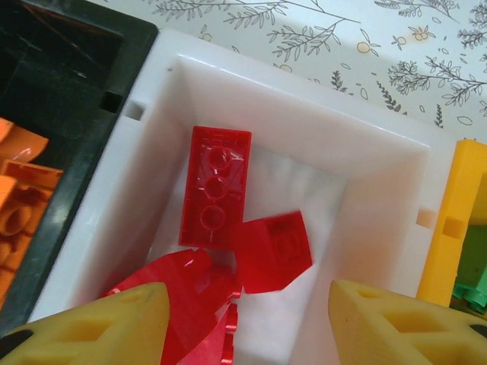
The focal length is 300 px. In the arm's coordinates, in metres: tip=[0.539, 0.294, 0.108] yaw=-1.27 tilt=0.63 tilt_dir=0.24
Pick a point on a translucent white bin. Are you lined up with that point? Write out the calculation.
Translucent white bin: pixel (380, 190)
Where the gripper would land if lowered vertically: (243, 275)
Gap right in the image ≈ 0.063 m
Gap up in the image ≈ 0.038 m
Image right, in the arm's axes = (cos(yaw), sin(yaw)) = (cos(-1.27), sin(-1.27)) = (0.296, -0.955)
Image up, in the arm's axes = (-sin(yaw), cos(yaw)) = (0.955, 0.296)
Move = gap right · image right + gap up · image up = 0.063 · (0.296, -0.955) + 0.038 · (0.955, 0.296) = (0.055, -0.049) m
Target = tip + move = (0.539, 0.294) + (0.055, -0.049) = (0.594, 0.245) m
Length of the move = √(0.055² + (-0.049)²) = 0.074 m
Lined up (within 0.02 m)? 0.074 ≥ 0.02, so no
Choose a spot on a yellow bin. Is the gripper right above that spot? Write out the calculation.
Yellow bin: pixel (460, 198)
Where the gripper would land if lowered vertically: (243, 275)
Gap right in the image ≈ 0.077 m
Gap up in the image ≈ 0.030 m
Image right, in the arm's axes = (cos(yaw), sin(yaw)) = (cos(-1.27), sin(-1.27)) = (0.296, -0.955)
Image up, in the arm's axes = (-sin(yaw), cos(yaw)) = (0.955, 0.296)
Move = gap right · image right + gap up · image up = 0.077 · (0.296, -0.955) + 0.030 · (0.955, 0.296) = (0.051, -0.065) m
Target = tip + move = (0.539, 0.294) + (0.051, -0.065) = (0.590, 0.229) m
Length of the move = √(0.051² + (-0.065)²) = 0.083 m
Lined up (within 0.02 m)? 0.083 ≥ 0.02, so no
